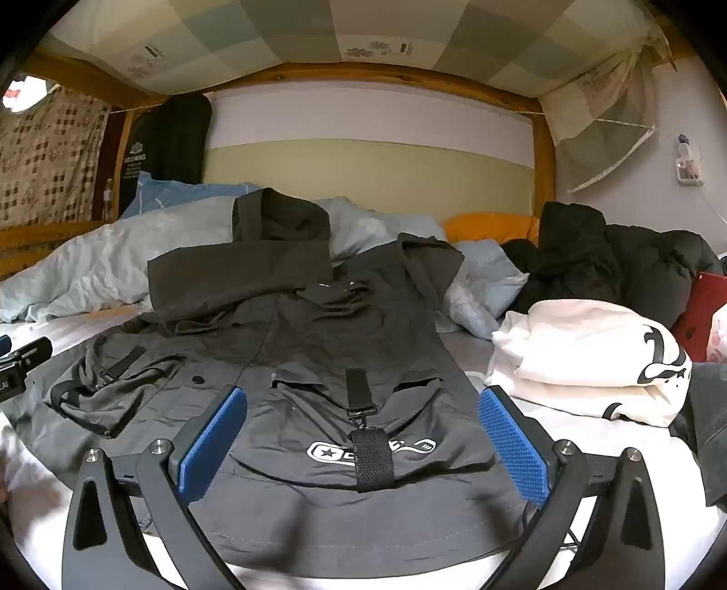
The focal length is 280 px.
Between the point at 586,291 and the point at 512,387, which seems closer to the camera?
the point at 512,387

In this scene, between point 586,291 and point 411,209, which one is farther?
point 411,209

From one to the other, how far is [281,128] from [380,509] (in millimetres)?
1213

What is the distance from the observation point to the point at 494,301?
560mm

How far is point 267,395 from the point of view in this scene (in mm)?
267

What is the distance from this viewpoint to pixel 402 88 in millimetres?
894

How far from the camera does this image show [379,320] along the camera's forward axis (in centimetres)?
44.0

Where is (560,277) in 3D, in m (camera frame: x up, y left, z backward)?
(0.054, -0.387, -0.445)

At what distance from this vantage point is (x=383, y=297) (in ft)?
1.590

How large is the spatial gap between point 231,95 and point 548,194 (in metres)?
1.465

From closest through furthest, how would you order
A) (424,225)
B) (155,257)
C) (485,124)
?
(155,257) → (424,225) → (485,124)

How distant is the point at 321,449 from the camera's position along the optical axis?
19.7 cm

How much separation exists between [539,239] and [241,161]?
1.096m

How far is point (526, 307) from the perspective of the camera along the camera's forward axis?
1.653 feet

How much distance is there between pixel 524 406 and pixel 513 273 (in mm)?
517

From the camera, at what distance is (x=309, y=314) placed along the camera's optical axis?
0.449 m

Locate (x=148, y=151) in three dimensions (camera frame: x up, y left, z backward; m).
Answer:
(0.700, 0.971, -0.834)
